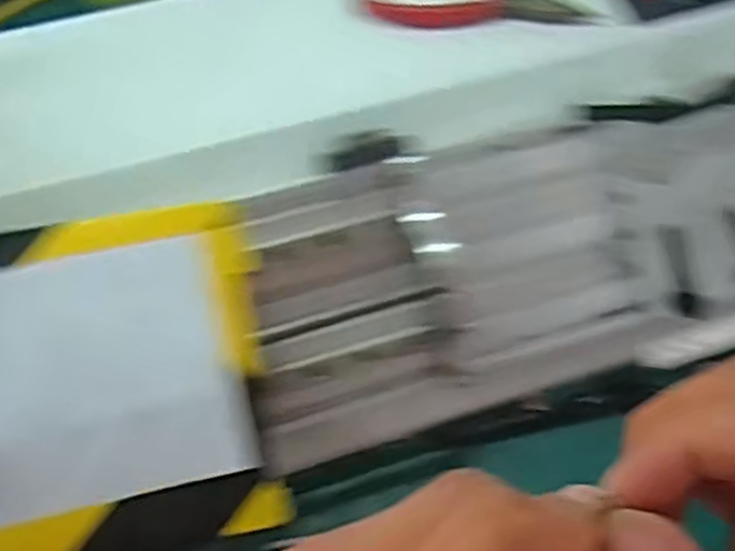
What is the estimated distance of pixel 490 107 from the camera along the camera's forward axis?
1.388 feet

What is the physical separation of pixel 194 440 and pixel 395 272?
0.12m

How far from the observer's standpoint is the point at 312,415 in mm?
416

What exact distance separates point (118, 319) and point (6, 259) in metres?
0.05

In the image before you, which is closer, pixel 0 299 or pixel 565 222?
pixel 0 299

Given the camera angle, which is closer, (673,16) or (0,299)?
(0,299)

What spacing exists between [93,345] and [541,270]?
21.8 centimetres

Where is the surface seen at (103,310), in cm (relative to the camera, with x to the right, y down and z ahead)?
(-11.2, 1.6, 37.3)

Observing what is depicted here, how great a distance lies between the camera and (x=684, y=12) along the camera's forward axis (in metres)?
0.43

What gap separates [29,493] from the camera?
0.37 metres

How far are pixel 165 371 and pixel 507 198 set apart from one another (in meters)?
0.18

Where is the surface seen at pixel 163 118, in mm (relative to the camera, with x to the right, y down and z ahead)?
(-97, -75, 422)

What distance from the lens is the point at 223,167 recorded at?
0.43 meters

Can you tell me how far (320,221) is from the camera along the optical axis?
39.6cm

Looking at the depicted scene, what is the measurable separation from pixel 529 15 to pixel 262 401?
245 mm

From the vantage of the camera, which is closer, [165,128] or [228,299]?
[228,299]

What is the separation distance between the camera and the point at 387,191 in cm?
39.4

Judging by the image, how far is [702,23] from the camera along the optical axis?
426mm

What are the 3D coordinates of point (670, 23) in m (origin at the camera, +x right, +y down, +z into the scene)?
(0.163, -0.136, 0.430)

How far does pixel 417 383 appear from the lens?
1.419 feet

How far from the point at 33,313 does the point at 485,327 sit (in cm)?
21.1
